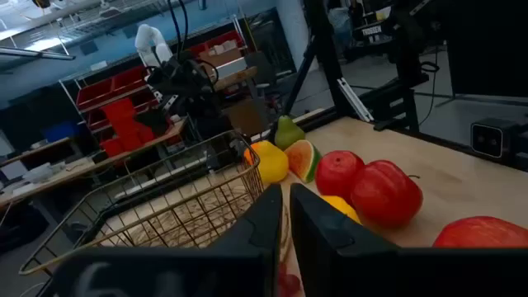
the tomato @ <477, 231> offset left or right of the jaws (millimeters; count right as positive) = 157
gripper-frame vertical shift to the tomato @ <477, 231> (millimeters; positive means up) = -76
the tomato @ <477, 231> approach depth from the gripper tips (millimeters) = 79
